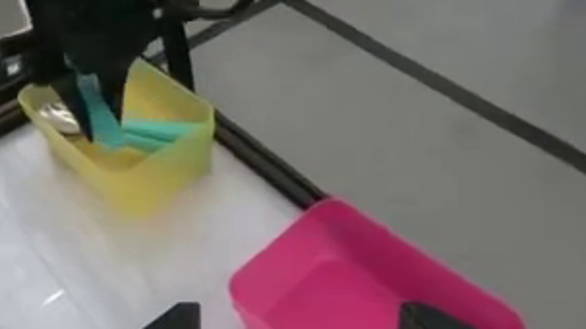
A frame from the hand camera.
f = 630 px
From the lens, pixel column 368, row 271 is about 535 millimeters away.
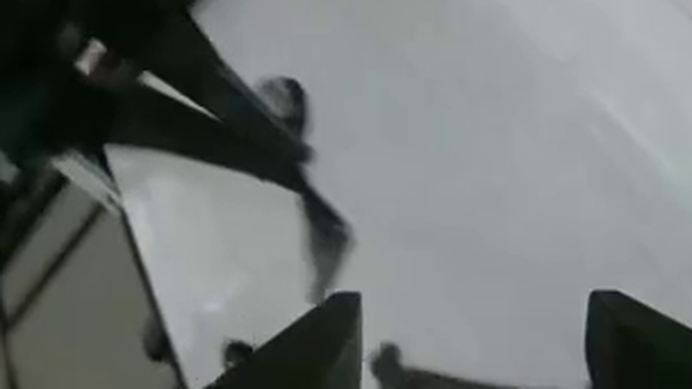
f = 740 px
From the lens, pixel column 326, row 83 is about 618 millimeters away.
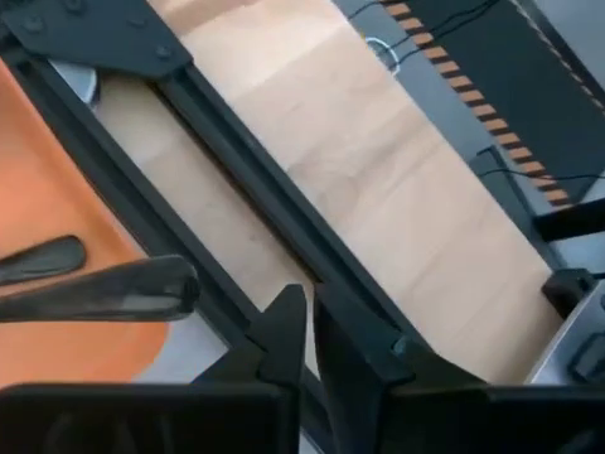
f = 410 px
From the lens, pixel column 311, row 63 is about 249 millimeters away.
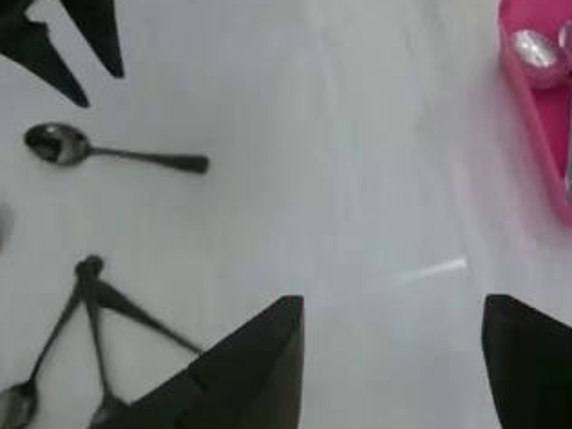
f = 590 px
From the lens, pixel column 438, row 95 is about 489 millimeters away.
